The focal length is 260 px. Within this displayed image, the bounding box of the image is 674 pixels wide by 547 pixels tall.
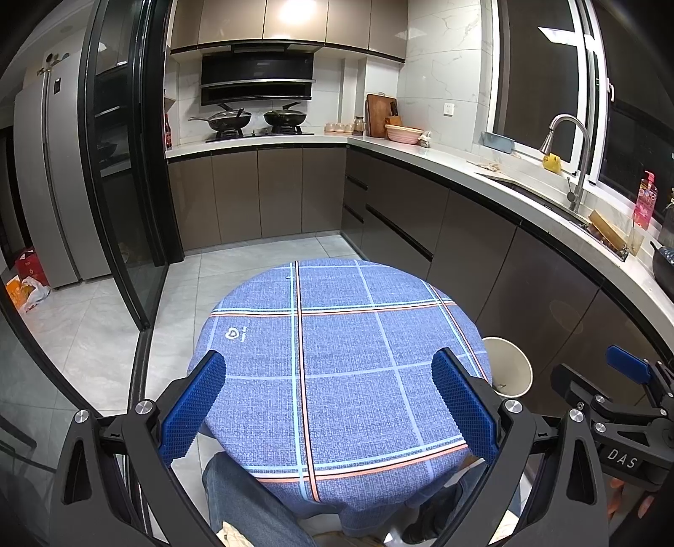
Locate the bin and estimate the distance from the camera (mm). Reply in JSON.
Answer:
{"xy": [512, 370], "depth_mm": 569}

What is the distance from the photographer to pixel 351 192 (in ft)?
5.724

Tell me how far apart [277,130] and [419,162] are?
124.1cm

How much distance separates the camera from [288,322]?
0.495 m

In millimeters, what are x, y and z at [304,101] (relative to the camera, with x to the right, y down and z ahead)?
(-226, -1545, 1814)

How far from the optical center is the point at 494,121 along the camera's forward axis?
1154 mm

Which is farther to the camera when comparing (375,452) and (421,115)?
(421,115)

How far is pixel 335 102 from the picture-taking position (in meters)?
1.893

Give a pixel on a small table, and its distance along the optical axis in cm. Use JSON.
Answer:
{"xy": [345, 358], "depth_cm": 42.9}

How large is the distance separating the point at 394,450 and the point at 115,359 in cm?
136.1

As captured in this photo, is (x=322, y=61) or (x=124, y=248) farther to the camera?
(x=322, y=61)

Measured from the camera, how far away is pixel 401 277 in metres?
0.637

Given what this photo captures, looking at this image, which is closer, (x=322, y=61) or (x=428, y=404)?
(x=428, y=404)

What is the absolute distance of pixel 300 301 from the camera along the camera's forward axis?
546mm

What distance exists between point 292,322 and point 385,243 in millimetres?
1087

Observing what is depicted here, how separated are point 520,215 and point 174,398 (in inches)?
34.33

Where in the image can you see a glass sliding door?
(122, 189)

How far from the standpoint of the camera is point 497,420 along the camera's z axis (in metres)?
0.062

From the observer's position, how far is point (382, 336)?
476 millimetres

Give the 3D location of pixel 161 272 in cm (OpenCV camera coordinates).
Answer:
(-114.5, -6.5, 148.5)
